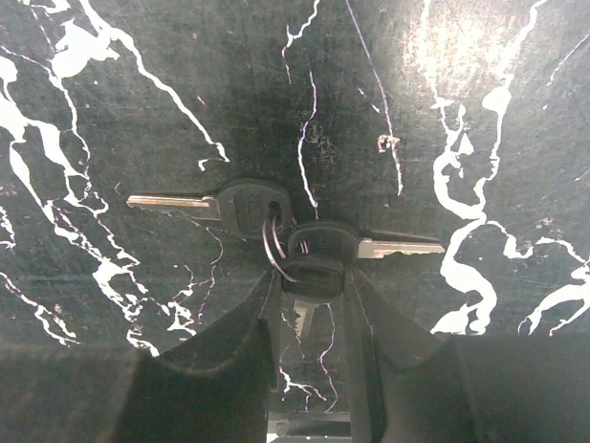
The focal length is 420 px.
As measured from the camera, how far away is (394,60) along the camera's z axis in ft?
0.349

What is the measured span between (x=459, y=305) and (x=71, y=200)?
5.85 inches

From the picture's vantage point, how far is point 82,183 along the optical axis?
5.47 inches

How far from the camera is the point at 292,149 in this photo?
0.411ft

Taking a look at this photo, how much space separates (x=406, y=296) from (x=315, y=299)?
37 millimetres

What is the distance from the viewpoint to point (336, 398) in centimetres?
21.5

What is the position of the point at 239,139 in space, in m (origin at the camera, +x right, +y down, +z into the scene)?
(-0.016, -0.024, 0.124)

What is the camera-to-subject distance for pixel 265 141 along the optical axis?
124 millimetres

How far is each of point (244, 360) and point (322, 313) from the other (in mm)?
102

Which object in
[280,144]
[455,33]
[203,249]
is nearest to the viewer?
[455,33]

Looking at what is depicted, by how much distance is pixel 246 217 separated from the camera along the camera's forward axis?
0.143 meters

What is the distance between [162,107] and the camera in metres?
0.120

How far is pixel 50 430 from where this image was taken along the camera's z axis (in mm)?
31

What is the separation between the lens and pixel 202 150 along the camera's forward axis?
128 mm

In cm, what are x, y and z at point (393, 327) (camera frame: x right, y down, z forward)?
(2.1, 2.3, 8.8)

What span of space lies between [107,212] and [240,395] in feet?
0.337

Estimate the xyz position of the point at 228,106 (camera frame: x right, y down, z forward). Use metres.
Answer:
(-0.019, -0.032, 0.118)

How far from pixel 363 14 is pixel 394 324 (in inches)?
2.92

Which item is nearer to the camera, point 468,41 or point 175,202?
point 468,41

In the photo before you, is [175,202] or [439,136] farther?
[175,202]

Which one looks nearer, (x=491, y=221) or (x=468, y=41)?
(x=468, y=41)

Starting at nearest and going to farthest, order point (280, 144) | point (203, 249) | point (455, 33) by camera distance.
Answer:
point (455, 33), point (280, 144), point (203, 249)

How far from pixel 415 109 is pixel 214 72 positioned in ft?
0.183
